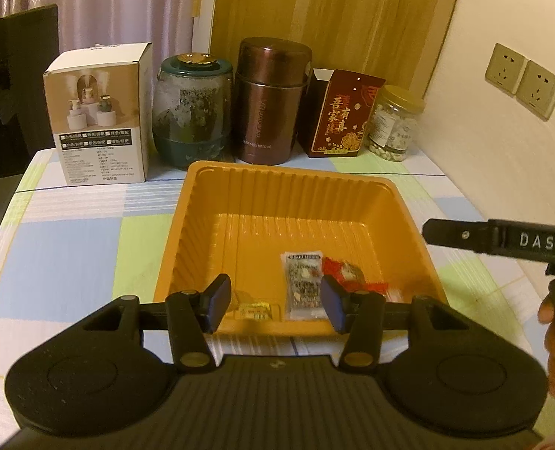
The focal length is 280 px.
Looking through the camera, the surface at (204,148) is about 0.392 meters away.
Between the surface at (330,131) and the surface at (292,438), the one that lies farther from the camera is the surface at (330,131).
Measured from the camera, the surface at (252,69) is 0.352 meters away.
